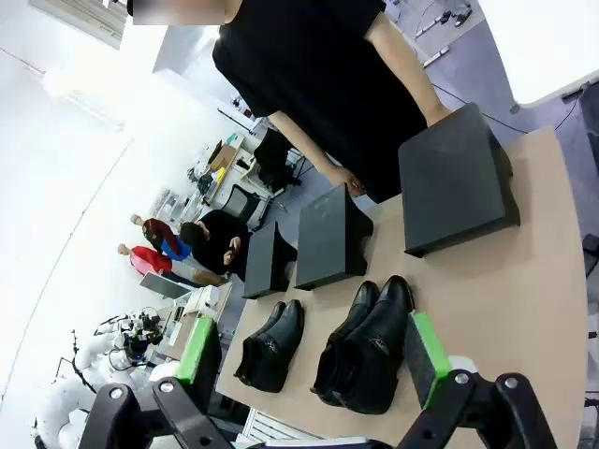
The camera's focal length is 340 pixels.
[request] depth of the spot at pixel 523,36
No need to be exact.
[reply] around 0.66 m
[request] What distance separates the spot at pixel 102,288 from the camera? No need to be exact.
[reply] around 4.45 m
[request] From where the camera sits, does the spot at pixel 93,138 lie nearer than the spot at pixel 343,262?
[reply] nope
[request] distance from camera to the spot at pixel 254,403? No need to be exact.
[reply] around 0.90 m
